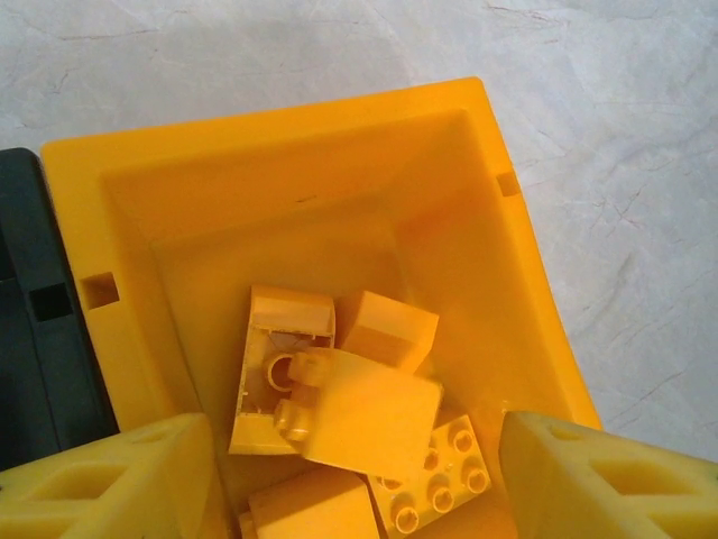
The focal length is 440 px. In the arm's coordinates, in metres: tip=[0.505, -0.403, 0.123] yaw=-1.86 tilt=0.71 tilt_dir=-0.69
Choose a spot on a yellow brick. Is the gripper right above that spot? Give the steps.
Yellow brick: pixel (370, 416)
Going straight down, the gripper lands at: (314, 415)
Error right in the picture ~ 0.017 m
Error up in the picture ~ -0.001 m
Picture right, in the arm's axes = (cos(yaw), sin(yaw)) = (cos(-1.86), sin(-1.86)) = (-0.285, -0.958)
Picture up, in the arm's axes = (-sin(yaw), cos(yaw)) = (0.958, -0.285)
Move = error right * picture right + error up * picture up = 0.017 * (-0.285, -0.958) + (-0.001) * (0.958, -0.285) = (-0.006, -0.016) m
New position = tip + move = (0.505, -0.403) + (-0.006, -0.016) = (0.499, -0.419) m
Distance to move = sqrt((-0.006)**2 + (-0.016)**2) = 0.017 m
Lined up (within 0.02 m)? 0.017 < 0.02, so yes
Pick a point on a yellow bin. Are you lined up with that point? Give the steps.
Yellow bin: pixel (281, 146)
Going straight down, the gripper lands at: (314, 415)
Error right in the picture ~ -0.014 m
Error up in the picture ~ 0.072 m
Picture right, in the arm's axes = (cos(yaw), sin(yaw)) = (cos(-1.86), sin(-1.86)) = (-0.285, -0.958)
Picture up, in the arm's axes = (-sin(yaw), cos(yaw)) = (0.958, -0.285)
Move = error right * picture right + error up * picture up = -0.014 * (-0.285, -0.958) + 0.072 * (0.958, -0.285) = (0.073, -0.007) m
New position = tip + move = (0.505, -0.403) + (0.073, -0.007) = (0.578, -0.410) m
Distance to move = sqrt(0.073**2 + (-0.007)**2) = 0.073 m
Lined up (within 0.02 m)? 0.073 >= 0.02, so no
